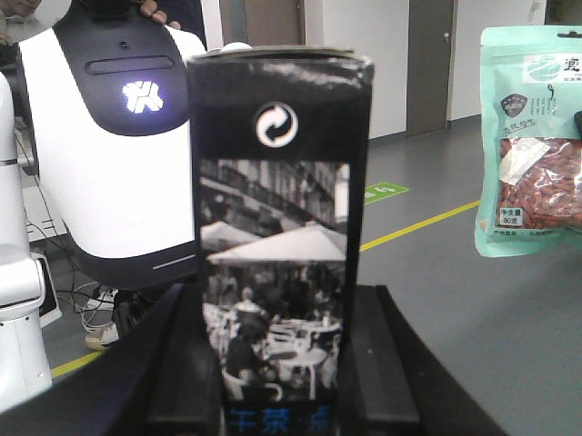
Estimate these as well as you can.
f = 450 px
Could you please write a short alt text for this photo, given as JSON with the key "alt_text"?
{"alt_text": "A dark package with a black-and-white picture held up close to the camera, with white and black robots and a grey floor behind it"}
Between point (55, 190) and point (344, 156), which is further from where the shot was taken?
In this photo, of point (344, 156) and point (55, 190), the more distant one is point (55, 190).
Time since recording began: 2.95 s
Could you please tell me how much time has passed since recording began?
2.95 s have passed since recording began.
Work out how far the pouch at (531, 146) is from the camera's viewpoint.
Judging by eye, the pouch at (531, 146) is 33.4 centimetres from the camera.
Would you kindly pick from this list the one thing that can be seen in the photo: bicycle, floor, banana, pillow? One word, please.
Floor
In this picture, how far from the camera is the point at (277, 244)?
Measured from the camera, the point at (277, 244) is 8.1 centimetres away.
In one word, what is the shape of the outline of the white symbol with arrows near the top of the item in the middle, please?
Circle
